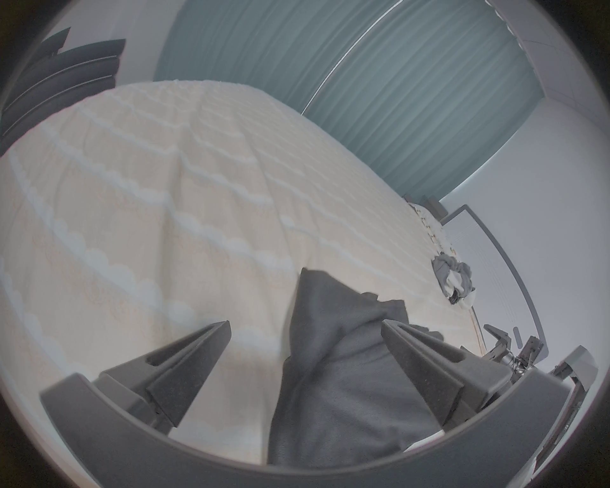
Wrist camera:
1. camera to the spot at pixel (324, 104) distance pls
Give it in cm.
about 109.5cm
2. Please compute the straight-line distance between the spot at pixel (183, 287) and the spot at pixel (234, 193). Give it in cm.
about 12.2cm
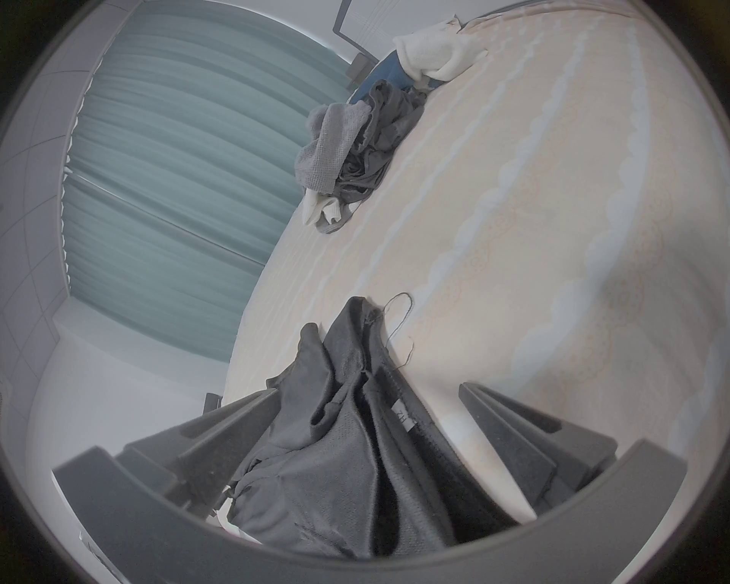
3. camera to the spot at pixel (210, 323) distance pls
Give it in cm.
about 179.5cm
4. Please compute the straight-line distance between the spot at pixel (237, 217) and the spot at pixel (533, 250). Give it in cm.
about 174.3cm
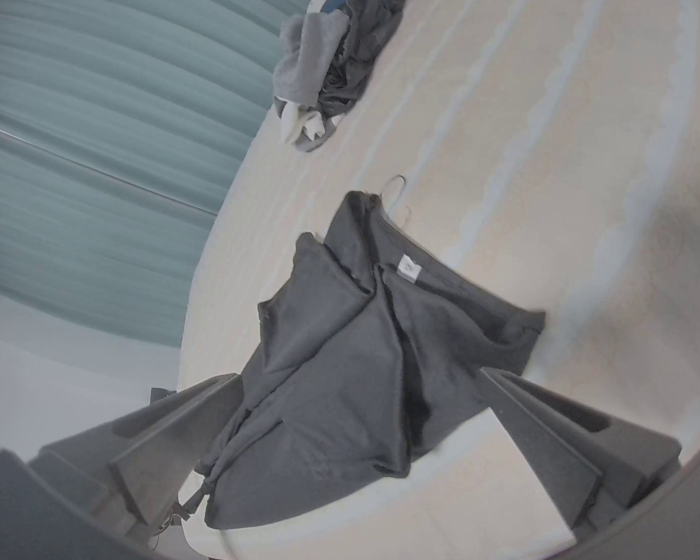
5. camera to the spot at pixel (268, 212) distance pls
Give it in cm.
about 48.2cm
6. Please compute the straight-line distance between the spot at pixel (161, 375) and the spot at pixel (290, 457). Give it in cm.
about 265.2cm
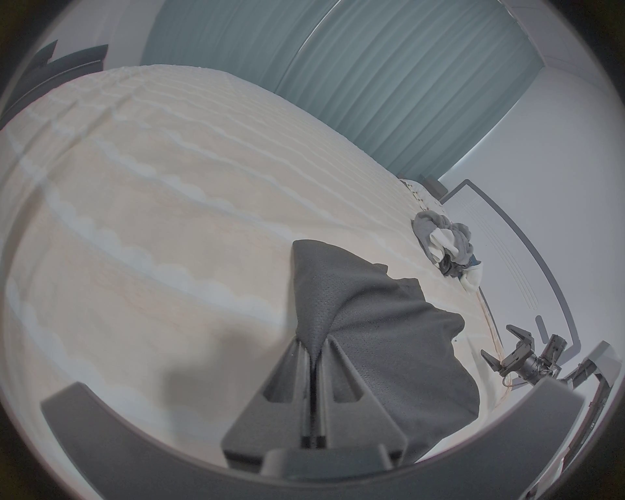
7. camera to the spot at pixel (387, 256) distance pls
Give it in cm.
about 25.4cm
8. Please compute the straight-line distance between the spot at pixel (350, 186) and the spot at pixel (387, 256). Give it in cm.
about 18.9cm
